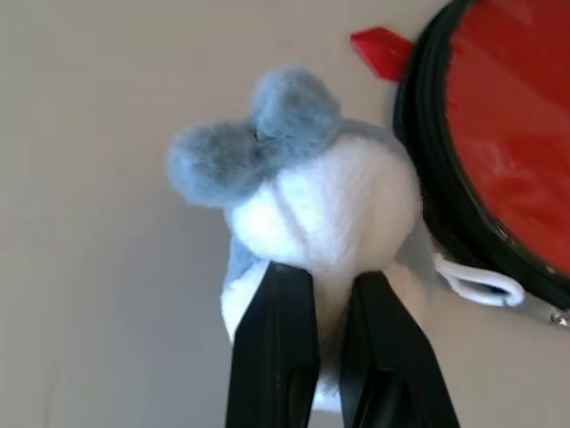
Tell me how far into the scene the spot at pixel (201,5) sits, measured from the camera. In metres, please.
Somewhere near 0.215 m.
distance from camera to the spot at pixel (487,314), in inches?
Its depth is about 7.5 in.
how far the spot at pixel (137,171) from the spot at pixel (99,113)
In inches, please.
Roughly 1.3 in.
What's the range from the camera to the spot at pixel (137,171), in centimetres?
Maybe 18.6 cm.
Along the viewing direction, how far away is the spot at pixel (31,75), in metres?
I'd estimate 0.200 m.
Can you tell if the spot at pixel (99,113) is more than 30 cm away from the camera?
no
